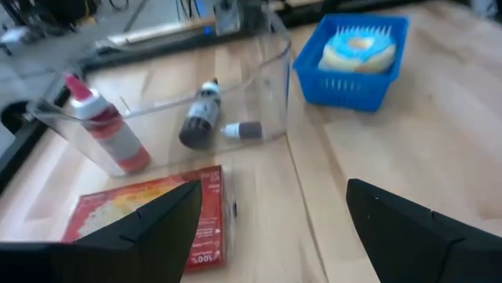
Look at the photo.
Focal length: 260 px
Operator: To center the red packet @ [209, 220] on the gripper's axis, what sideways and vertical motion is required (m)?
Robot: You'd move 0.049 m to the left and 0.082 m down.
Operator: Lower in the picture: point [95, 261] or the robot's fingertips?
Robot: In the picture, point [95, 261] appears lower than the robot's fingertips.
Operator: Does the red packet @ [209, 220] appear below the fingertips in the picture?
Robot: Yes.
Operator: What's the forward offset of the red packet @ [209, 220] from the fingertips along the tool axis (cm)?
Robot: 8.8 cm or so.
